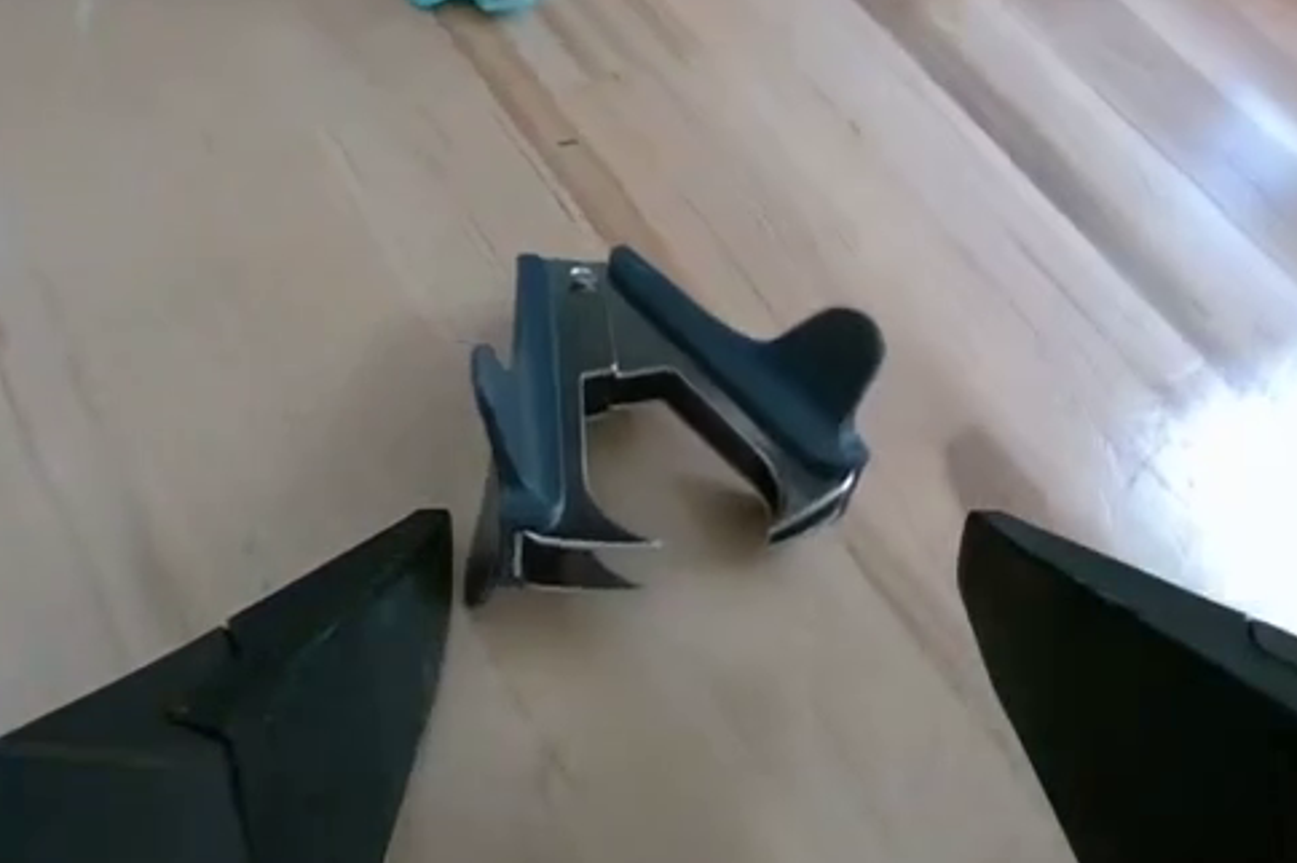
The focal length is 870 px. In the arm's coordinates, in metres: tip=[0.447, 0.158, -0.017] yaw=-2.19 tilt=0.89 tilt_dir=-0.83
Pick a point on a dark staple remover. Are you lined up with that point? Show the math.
Dark staple remover: pixel (620, 344)
Going straight down, the gripper lands at: (695, 576)
Gap right in the picture ≈ -0.014 m
Gap up in the picture ≈ 0.027 m
Picture right, in the arm's axes = (cos(yaw), sin(yaw)) = (cos(-2.19), sin(-2.19)) = (-0.580, -0.814)
Picture up, in the arm's axes = (-sin(yaw), cos(yaw)) = (0.814, -0.580)
Move = gap right × picture right + gap up × picture up = -0.014 × (-0.580, -0.814) + 0.027 × (0.814, -0.580) = (0.030, -0.004) m
Target = tip + move = (0.447, 0.158) + (0.030, -0.004) = (0.477, 0.154) m
Distance to move = √(0.030² + (-0.004)²) = 0.030 m
Lined up (within 0.02 m)? 0.030 ≥ 0.02, so no
